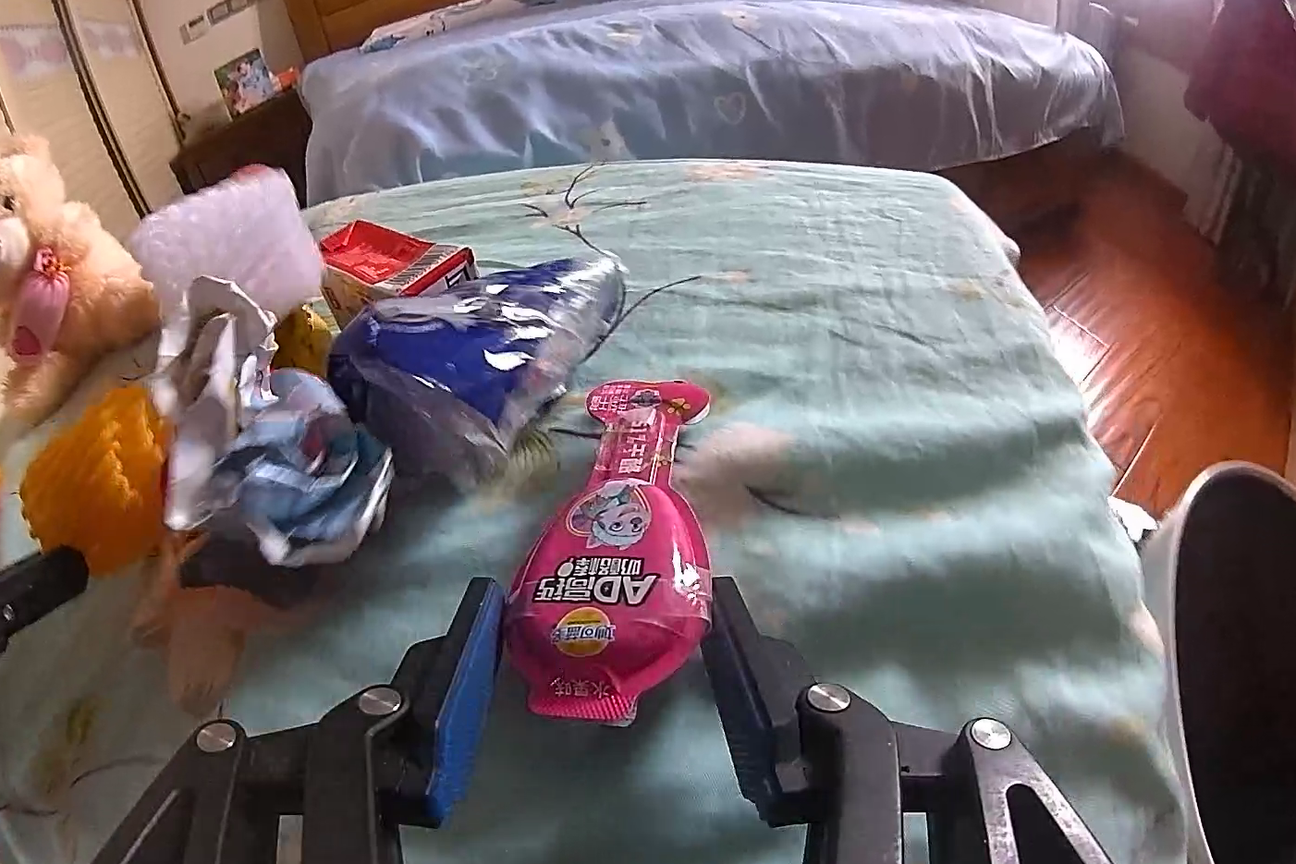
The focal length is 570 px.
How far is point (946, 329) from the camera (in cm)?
17.9
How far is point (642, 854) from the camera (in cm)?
9.5
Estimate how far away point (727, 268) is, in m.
0.23
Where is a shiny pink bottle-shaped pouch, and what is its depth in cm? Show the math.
Position in the image: (618, 552)
Edge pixels: (536, 542), (709, 559)
Span in pixels = √((709 − 536)² + (559 − 542)²) = 174 px
True span ≈ 3.7 cm
Depth = focal length × true span ÷ span in pixels = 570 × 3.7 ÷ 174 = 12.1 cm
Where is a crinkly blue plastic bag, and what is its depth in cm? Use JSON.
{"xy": [475, 358], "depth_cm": 14.4}
